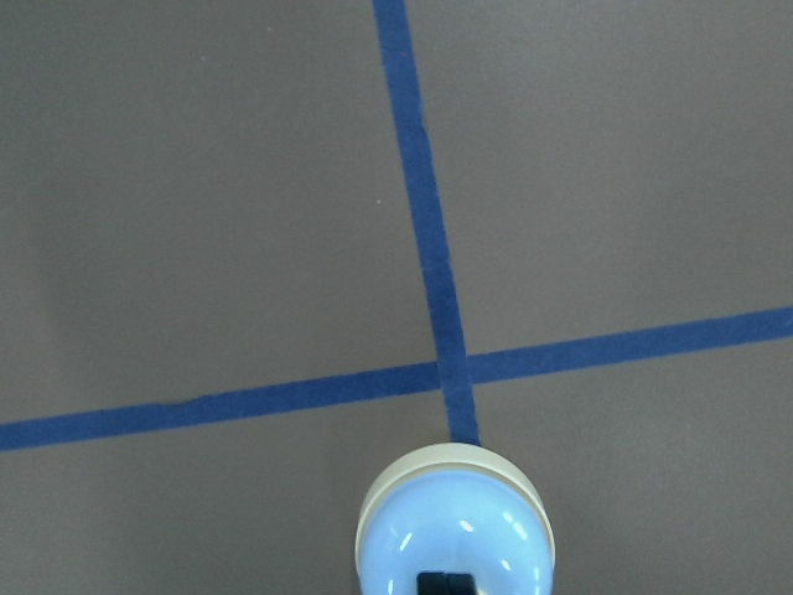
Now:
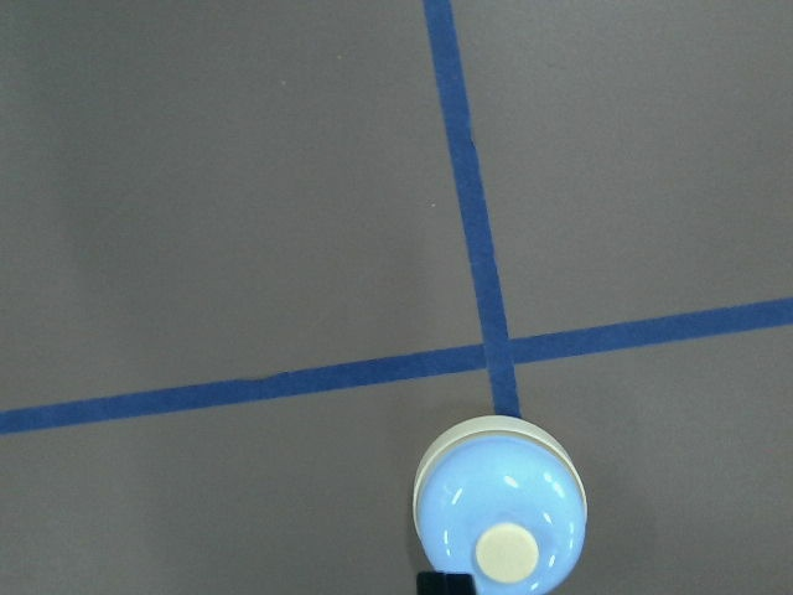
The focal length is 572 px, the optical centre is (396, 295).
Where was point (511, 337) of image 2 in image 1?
[469, 354]
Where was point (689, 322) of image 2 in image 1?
[670, 336]
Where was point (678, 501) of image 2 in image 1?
[657, 538]
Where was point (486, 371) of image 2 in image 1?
[440, 392]
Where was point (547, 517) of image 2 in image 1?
[506, 564]
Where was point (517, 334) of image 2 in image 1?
[476, 349]
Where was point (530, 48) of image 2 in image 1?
[490, 21]
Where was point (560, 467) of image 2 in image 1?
[522, 505]
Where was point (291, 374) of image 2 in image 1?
[216, 397]
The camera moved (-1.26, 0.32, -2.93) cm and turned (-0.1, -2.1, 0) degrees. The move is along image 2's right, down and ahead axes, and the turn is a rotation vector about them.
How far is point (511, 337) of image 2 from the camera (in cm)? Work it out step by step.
Match in image 1: (469, 354)
Lens distortion: small
Without the rotation = (469, 354) rotated by (0.1, 2.1, 0) degrees = (490, 353)
Disparity in x = 490 − 511 = -21 px
Pixels from centre = 490 − 396 = 94 px
Depth = (focal length × move right − pixels from centre × move ahead) ÷ disparity = (572 × (-1.26) − 94 × (-2.93)) ÷ (-21) = (-720.72 − (-275.42)) ÷ (-21) = -445.3 ÷ (-21) = 21.2 cm
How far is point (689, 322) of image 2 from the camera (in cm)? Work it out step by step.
Match in image 1: (670, 336)
Lens distortion: small
Without the rotation = (670, 336) rotated by (0.1, 2.1, 0) degrees = (696, 336)
Disparity in y = 336 − 322 = 14 px
Pixels from centre = 336 − 295 = 41 px
Depth = (focal length × move down − pixels from centre × move ahead) ÷ disparity = (572 × 0.32 − 41 × (-2.93)) ÷ 14 = (183.04 − (-120.13)) ÷ 14 = 303.17 ÷ 14 = 21.7 cm
